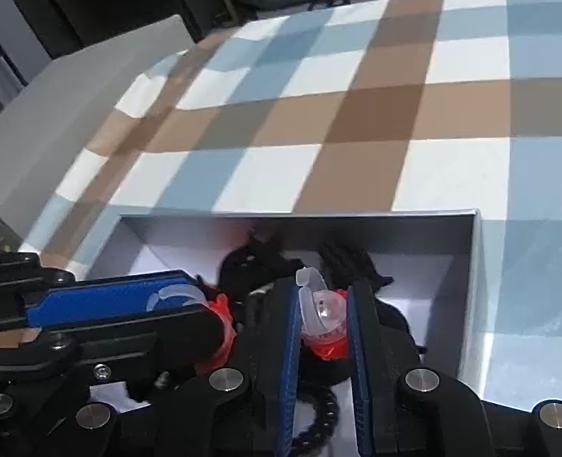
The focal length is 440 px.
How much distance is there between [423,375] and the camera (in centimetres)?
8.0

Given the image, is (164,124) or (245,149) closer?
(245,149)

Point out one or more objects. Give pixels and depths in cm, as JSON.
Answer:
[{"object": "box", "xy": [470, 292], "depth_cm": 11.9}]

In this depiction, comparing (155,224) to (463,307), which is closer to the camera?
(463,307)

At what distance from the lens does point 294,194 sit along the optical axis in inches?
10.85

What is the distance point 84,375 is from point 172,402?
0.04m

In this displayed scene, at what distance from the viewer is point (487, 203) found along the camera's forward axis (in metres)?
0.21

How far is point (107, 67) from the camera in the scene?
20.13 inches

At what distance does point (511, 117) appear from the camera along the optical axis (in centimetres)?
23.8

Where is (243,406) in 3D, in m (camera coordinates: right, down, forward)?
(-0.008, 0.034, 0.079)

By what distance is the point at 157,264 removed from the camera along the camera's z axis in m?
0.25

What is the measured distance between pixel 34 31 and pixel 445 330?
9.805 ft

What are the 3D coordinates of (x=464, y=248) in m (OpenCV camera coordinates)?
(0.067, 0.008, 0.150)

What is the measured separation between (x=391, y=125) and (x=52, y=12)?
2613 mm

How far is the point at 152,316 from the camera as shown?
0.12 m

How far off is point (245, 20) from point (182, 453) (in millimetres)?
2013

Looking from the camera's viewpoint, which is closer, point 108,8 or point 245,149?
point 245,149

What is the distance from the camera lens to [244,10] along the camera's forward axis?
5.927ft
